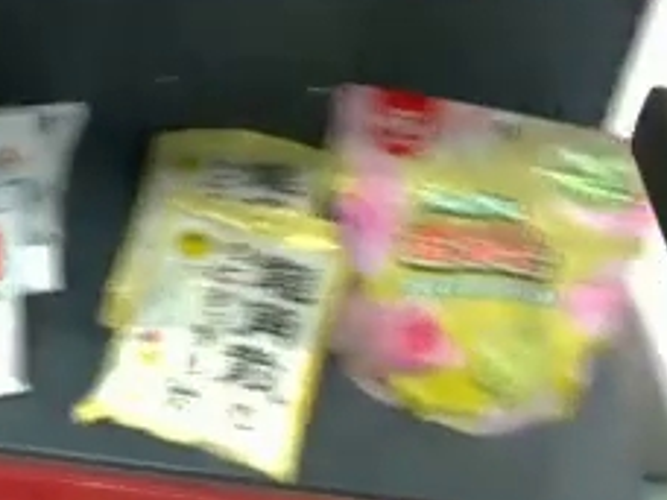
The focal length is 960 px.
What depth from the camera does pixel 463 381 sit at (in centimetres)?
60.0

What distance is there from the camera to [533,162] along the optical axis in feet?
1.72

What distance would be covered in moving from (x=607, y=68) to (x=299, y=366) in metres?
0.31

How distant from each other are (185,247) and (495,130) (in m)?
0.24

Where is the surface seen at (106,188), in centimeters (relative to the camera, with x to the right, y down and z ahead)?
(-17.4, -4.6, 72.3)

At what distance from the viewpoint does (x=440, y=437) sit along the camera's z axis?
623 millimetres

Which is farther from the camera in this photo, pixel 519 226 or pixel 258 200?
pixel 258 200

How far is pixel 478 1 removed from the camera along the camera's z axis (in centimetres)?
66.8

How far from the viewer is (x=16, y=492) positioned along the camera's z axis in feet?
1.92

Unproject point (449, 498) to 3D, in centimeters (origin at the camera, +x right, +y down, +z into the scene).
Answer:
(6.5, 14.5, 60.1)

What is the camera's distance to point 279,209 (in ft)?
2.30

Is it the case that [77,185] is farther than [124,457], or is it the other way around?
[77,185]

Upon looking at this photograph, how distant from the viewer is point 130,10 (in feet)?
2.21

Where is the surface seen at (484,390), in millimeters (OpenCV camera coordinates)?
(87, 82, 603)

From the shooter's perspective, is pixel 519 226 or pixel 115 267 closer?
pixel 519 226

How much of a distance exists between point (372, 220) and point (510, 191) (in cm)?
7.6

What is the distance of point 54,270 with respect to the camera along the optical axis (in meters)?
0.64

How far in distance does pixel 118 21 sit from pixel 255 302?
230 mm

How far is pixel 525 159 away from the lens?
524mm

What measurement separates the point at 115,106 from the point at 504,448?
0.38 meters

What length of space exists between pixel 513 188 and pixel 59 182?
0.35m
